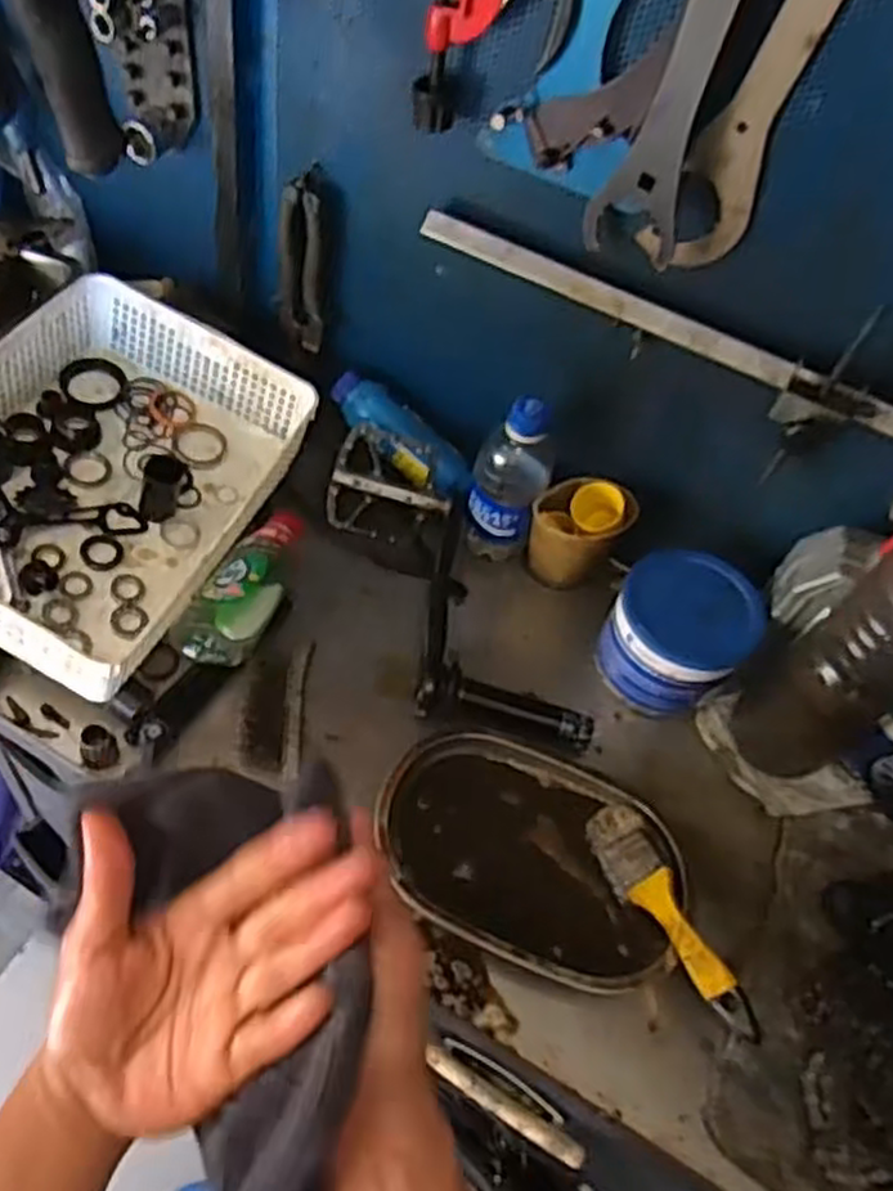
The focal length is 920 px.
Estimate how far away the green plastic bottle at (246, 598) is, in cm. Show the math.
Edges: (299, 516), (195, 663)
Real size ~ 15.0 cm
Size in pixels = sqrt((299 - 195)**2 + (663 - 516)**2) = 180 px
Depth = focal length * real size / size in pixels = 920 * 15.0 / 180 = 76.7 cm
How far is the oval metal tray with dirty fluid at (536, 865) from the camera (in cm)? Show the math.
Edges: (384, 785), (686, 909)
Real size ~ 23.2 cm
Size in pixels = sqrt((686 - 384)**2 + (909 - 785)**2) = 326 px
Depth = focal length * real size / size in pixels = 920 * 23.2 / 326 = 65.5 cm
